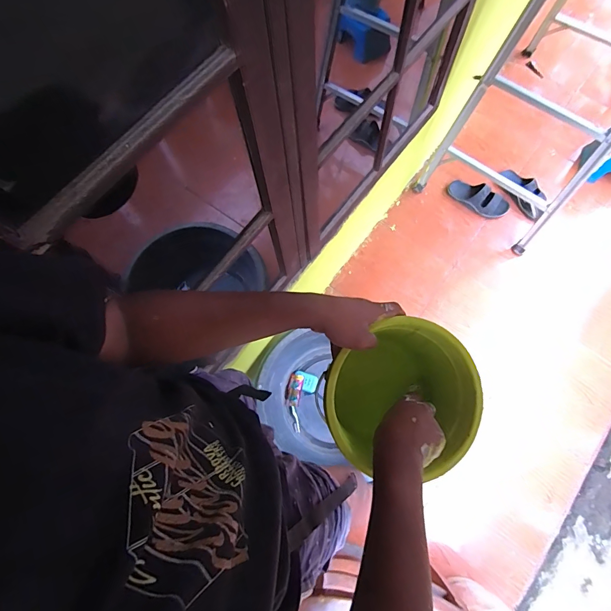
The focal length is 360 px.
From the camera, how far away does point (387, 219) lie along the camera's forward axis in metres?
1.752

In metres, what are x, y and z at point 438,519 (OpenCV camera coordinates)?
(0.530, 0.848, 1.434)

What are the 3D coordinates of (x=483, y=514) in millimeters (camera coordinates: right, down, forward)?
(705, 828, 1430)

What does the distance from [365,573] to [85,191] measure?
0.477m

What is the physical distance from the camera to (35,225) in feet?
1.173

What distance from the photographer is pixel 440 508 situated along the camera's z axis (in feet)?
4.762

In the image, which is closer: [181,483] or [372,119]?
[181,483]

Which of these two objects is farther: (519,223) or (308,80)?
(519,223)

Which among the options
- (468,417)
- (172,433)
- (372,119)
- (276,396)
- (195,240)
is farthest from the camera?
(372,119)

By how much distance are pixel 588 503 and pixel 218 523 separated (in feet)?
5.751

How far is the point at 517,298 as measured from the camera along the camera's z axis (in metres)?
1.690

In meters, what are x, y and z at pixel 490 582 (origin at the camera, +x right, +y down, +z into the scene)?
(0.675, 1.008, 1.313)

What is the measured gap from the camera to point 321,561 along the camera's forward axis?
0.561 meters

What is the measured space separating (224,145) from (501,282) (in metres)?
1.576

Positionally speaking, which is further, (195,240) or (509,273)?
(509,273)

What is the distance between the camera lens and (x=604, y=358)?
1.578 m

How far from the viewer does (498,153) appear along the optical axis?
6.118 feet

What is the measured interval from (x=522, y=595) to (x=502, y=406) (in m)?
0.653

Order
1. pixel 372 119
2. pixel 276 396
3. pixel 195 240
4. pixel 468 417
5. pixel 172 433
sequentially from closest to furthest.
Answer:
pixel 172 433 < pixel 468 417 < pixel 276 396 < pixel 195 240 < pixel 372 119

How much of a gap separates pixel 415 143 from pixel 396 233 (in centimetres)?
40.2

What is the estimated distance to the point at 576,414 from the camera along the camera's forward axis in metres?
1.514

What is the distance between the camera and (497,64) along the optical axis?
1.253m

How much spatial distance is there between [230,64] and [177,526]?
47.0cm
